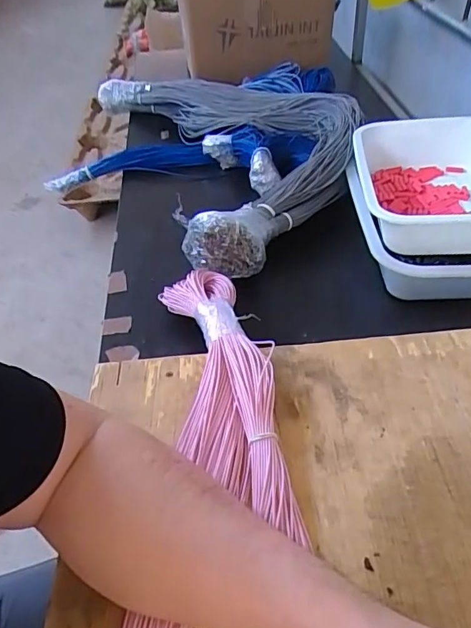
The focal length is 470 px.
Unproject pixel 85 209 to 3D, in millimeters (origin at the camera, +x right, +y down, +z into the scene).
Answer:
(-582, -404, 1824)

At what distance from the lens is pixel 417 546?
372 millimetres

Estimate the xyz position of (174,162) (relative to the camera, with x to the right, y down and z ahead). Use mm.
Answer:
(-118, -292, 903)

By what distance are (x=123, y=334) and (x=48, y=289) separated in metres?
1.249

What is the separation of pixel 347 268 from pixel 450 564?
438 mm

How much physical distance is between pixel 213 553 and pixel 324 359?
256 millimetres

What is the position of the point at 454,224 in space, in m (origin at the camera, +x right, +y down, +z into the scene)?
(0.251, -0.103, 0.535)

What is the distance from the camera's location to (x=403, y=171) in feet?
2.421

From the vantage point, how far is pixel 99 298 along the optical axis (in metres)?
1.627

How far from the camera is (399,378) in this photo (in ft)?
1.597

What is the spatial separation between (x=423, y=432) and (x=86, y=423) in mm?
300

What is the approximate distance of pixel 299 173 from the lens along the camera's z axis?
715 millimetres

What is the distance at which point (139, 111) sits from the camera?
1059 mm

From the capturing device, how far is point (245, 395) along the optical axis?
45.4 cm

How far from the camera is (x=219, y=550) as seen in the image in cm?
29.9

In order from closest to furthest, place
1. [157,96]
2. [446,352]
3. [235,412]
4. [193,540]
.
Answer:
[193,540] < [235,412] < [446,352] < [157,96]

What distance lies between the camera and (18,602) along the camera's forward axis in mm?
455

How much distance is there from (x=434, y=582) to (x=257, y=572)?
0.523ft

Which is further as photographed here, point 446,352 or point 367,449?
point 446,352

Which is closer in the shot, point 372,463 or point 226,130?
point 372,463

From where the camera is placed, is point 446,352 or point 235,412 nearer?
point 235,412

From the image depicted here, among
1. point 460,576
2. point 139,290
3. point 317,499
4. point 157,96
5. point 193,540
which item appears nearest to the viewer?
point 193,540

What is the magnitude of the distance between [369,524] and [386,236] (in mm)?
332
